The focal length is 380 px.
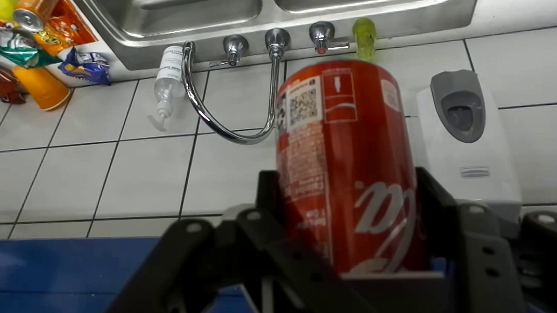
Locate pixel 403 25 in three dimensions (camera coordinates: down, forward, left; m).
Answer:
(-0.271, 0.788, -0.258)

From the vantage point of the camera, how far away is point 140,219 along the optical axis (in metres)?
0.749

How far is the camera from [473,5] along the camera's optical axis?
0.738 m

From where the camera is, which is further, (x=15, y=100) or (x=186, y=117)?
(x=15, y=100)

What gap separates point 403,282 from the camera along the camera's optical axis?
95 mm

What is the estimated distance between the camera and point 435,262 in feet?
0.443

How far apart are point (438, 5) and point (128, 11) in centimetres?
67.8

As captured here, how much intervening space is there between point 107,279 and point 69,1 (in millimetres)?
742

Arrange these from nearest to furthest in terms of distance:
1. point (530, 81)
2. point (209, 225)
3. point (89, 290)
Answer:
point (209, 225) < point (89, 290) < point (530, 81)

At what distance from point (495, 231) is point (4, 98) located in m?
1.221

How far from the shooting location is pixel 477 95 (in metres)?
0.630

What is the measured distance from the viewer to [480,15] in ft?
2.562

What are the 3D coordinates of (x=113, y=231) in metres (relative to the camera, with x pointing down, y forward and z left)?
(0.148, 0.747, 0.327)

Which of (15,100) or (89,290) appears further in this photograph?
(15,100)

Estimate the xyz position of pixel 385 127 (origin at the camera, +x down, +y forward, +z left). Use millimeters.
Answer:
(-11, 141, -40)

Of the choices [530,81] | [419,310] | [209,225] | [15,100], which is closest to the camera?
[419,310]

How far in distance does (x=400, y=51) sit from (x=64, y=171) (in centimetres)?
80.4

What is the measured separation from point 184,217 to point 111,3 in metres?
0.505

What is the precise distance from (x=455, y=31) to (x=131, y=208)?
0.765 metres

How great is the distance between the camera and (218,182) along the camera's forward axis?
761 mm

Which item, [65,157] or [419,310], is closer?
[419,310]

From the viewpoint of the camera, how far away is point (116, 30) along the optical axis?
2.828 feet

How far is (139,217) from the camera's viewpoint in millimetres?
753
